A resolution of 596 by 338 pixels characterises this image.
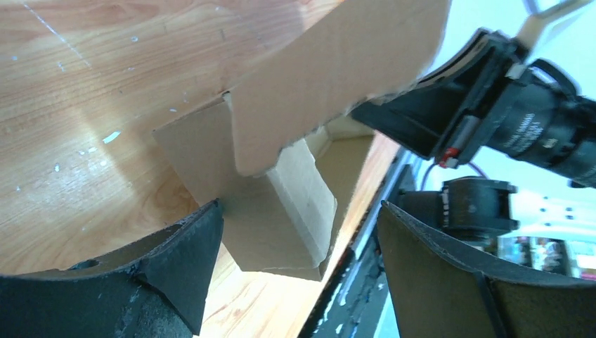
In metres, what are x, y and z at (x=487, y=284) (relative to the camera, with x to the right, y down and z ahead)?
(0.038, 0.023, 0.063)

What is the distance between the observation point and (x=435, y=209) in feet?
1.411

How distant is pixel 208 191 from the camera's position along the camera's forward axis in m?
0.145

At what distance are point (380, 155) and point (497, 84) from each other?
237 millimetres

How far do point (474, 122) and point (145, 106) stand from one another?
22.1cm

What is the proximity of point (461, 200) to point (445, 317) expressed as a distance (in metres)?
0.367

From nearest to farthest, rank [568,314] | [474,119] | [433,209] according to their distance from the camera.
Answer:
[568,314]
[474,119]
[433,209]

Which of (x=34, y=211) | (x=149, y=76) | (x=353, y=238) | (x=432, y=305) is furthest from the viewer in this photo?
(x=353, y=238)

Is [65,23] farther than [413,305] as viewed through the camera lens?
Yes

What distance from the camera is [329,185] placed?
9.52 inches

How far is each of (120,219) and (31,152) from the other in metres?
0.046

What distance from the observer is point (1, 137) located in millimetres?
115

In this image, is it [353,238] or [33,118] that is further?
[353,238]

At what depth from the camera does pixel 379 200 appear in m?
0.435

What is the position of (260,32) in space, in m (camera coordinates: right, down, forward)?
(-0.034, -0.111, 0.240)

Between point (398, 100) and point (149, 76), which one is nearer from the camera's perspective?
point (149, 76)

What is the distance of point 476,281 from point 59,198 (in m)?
0.156

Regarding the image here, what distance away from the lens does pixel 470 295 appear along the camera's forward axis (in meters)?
0.068

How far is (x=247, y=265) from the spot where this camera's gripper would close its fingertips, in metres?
0.049

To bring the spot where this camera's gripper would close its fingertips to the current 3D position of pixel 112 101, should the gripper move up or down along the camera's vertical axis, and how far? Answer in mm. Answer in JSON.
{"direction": "up", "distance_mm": 52}

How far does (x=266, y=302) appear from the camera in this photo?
0.231 meters

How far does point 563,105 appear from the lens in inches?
8.47

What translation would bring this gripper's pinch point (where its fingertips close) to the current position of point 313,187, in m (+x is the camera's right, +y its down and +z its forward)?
(0.007, -0.009, 0.010)

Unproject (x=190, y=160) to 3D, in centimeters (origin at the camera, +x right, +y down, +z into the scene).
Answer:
(-5.2, -0.5, 14.0)

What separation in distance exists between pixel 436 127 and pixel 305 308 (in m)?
0.194

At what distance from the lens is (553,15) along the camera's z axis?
188 millimetres

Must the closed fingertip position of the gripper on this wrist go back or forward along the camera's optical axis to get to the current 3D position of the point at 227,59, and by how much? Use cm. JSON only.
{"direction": "forward", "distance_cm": 6.1}
